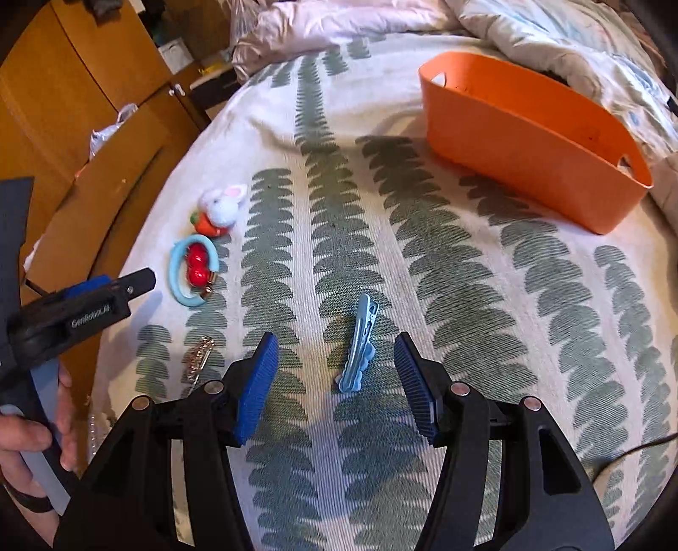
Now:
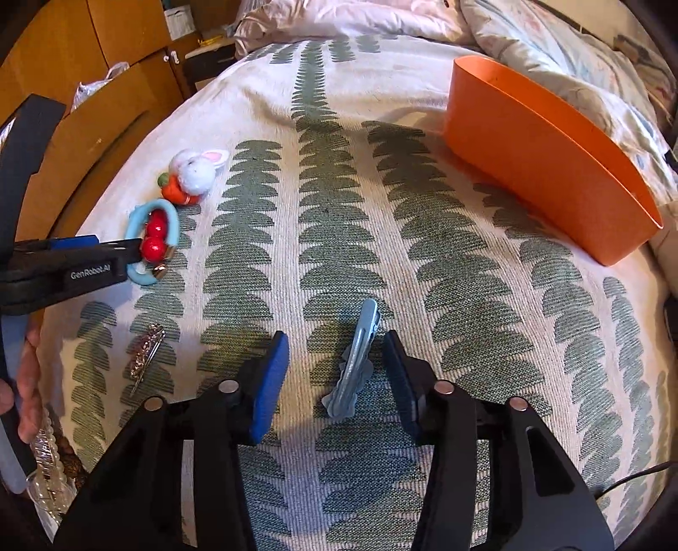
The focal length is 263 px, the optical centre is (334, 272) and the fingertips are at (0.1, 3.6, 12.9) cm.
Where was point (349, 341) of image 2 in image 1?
[354, 330]
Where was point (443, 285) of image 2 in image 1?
[431, 276]
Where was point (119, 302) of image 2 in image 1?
[172, 323]
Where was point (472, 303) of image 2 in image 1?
[457, 288]
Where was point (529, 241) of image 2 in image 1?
[511, 225]
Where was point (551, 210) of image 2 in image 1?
[533, 191]
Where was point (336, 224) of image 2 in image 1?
[342, 236]
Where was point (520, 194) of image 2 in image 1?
[502, 181]
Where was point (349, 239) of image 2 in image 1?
[353, 247]
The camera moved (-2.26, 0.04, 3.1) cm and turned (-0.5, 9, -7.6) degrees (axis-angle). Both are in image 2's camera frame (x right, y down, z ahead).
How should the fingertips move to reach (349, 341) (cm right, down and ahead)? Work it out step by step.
In image 1: (354, 330)
Lens distortion: small
Corrected for the turn = (354, 330) rotated by (0.5, -9, 7.6) degrees = (305, 327)
Disparity in x = 305 - 349 = -44 px
Pixels from centre = 305 - 334 = -29 px
Depth = (focal length * move right - pixels from centre * move ahead) / disparity = (263 * (-2.26) - (-29) * 3.1) / (-44) = (-594.38 - (-89.9)) / (-44) = -504.48 / (-44) = 11.5 cm
Right of the camera = (x - centre x) * depth / focal length = (349 - 334) * 11.5 / 263 = 0.7 cm
Down from the camera = (y - centre y) * depth / focal length = (341 - 272) * 11.5 / 263 = 3.0 cm
From the fingertips = (right, down, depth) - fingertips = (0.7, 3.0, 11.5) - (0.1, 3.6, 12.9) = (0.6, -0.6, -1.4) cm
Would the fingertips close on that exact spot? yes
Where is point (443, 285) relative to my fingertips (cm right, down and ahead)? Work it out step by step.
In image 1: (431, 276)
Lens distortion: small
Corrected for the turn = (431, 276) rotated by (0.5, -9, 7.6) degrees = (385, 283)
Disparity in x = 385 - 443 = -58 px
Pixels from centre = 385 - 334 = 51 px
Depth = (focal length * move right - pixels from centre * move ahead) / disparity = (263 * (-2.26) - 51 * 3.1) / (-58) = (-594.38 - 158.1) / (-58) = -752.48 / (-58) = 13.0 cm
Right of the camera ≈ 5.7 cm
Down from the camera ≈ 0.7 cm
From the fingertips = (right, down, depth) - fingertips = (5.7, 0.7, 13.0) - (0.1, 3.6, 12.9) = (5.6, -2.9, 0.1) cm
Would the fingertips close on that exact spot? no
